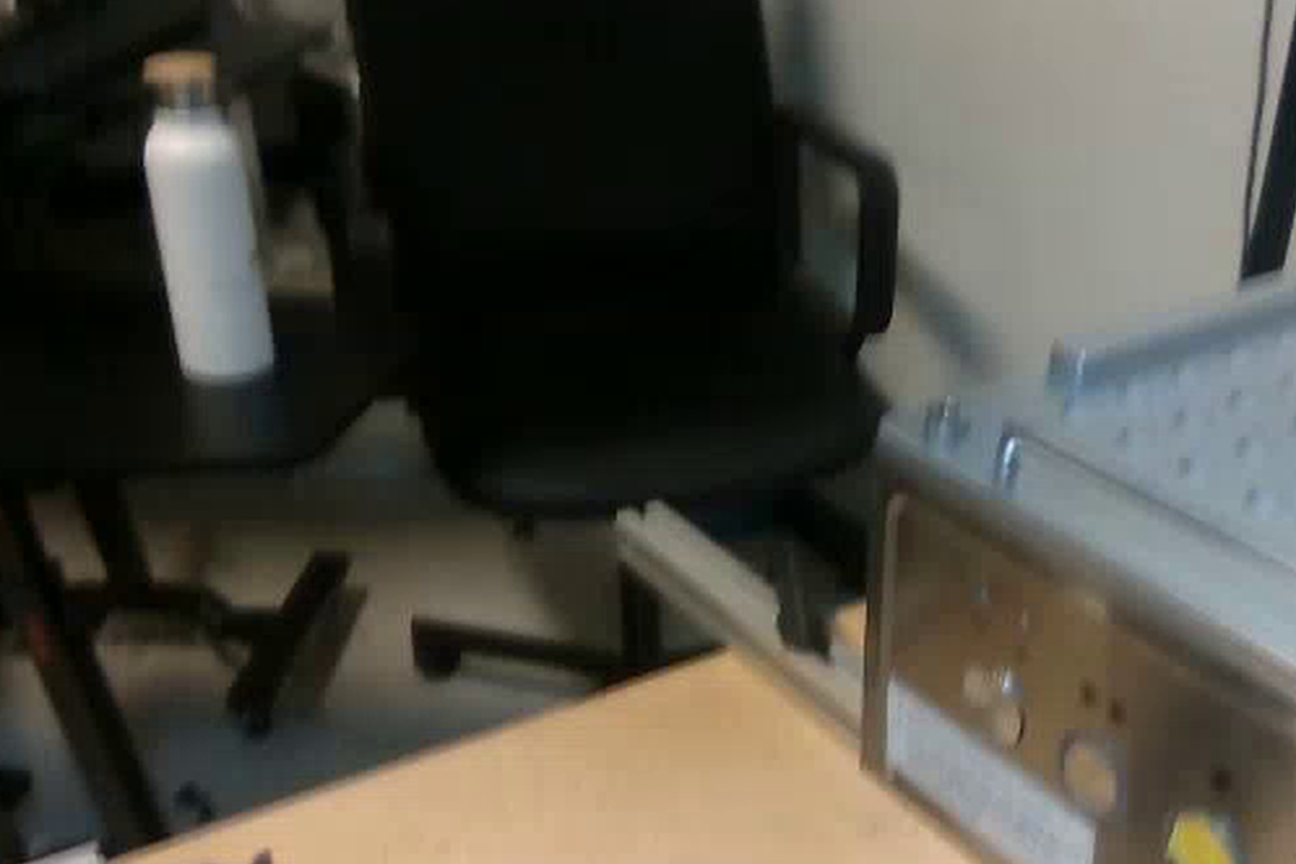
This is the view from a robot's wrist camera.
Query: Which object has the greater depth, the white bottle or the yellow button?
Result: the white bottle
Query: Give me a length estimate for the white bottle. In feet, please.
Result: ~0.8 feet
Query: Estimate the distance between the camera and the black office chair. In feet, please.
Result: ~5.9 feet
